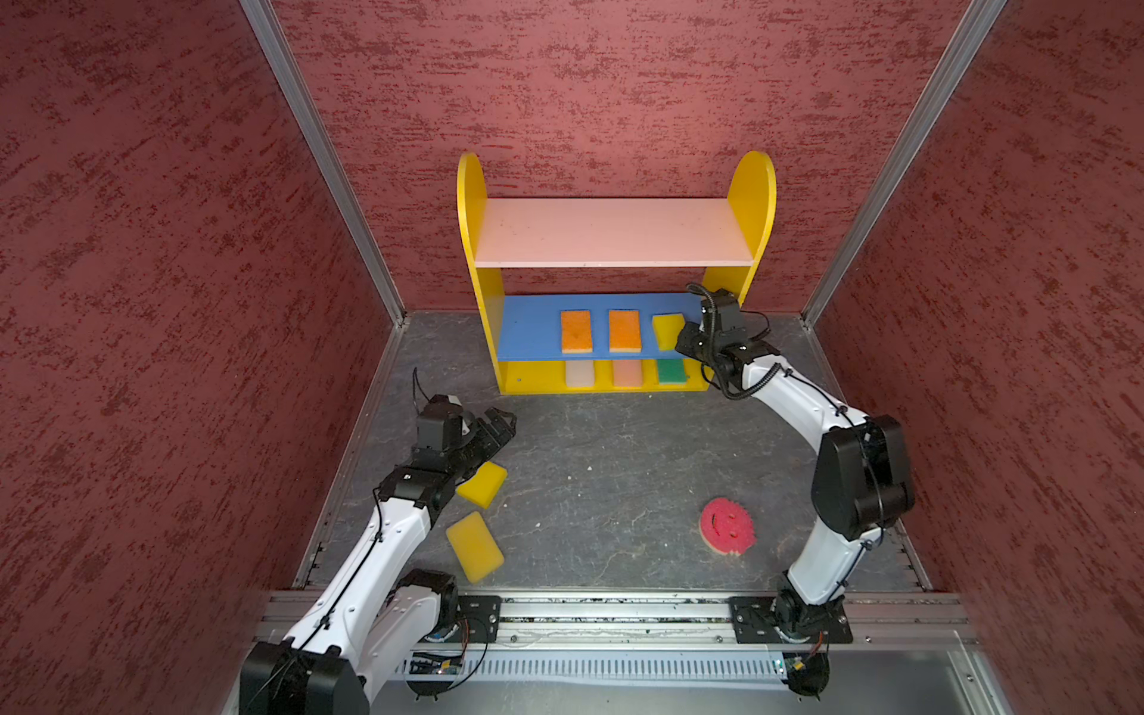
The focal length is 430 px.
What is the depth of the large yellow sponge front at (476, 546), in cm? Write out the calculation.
Edge pixels: (461, 517), (490, 574)
True size: about 12.0 cm
Size in the image = sqrt((490 - 461)^2 + (574 - 517)^2) = 64 px
Distance = focal length * true size / size in the image = 430 * 12.0 / 64 = 80.6 cm
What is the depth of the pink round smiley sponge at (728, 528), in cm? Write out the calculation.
Edge pixels: (709, 547), (747, 510)
True size: about 10.4 cm
Size in the image = sqrt((747 - 709)^2 + (547 - 510)^2) = 53 px
Distance = focal length * true size / size in the image = 430 * 10.4 / 53 = 84.4 cm
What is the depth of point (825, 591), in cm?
61.4
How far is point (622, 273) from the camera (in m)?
1.158
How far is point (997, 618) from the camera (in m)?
0.706
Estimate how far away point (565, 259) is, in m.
0.757
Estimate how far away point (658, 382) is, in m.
1.059
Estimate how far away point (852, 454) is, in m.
0.485
